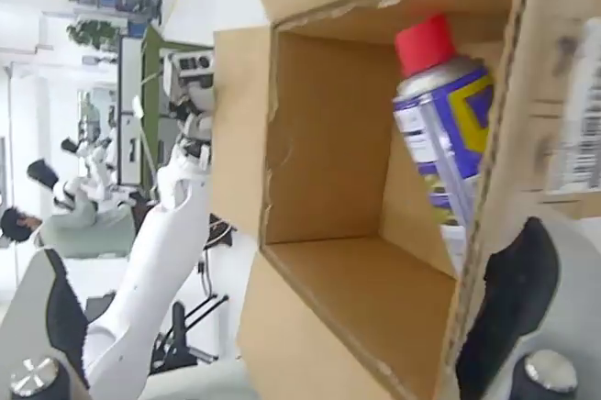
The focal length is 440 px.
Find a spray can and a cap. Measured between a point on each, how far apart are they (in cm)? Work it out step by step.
Spray can: pixel (444, 94), depth ≈ 27.1 cm
Cap: pixel (424, 43), depth ≈ 27.5 cm
Gap across the image ≈ 3.6 cm
Depth gap = 27.5 - 27.1 = 0.4 cm
Total distance = sqrt(gap across the image^2 + depth gap^2) = sqrt(3.6^2 + 0.4^2) = 3.6 cm
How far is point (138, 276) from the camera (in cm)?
60.0
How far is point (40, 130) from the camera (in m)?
6.373
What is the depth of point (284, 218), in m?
0.494
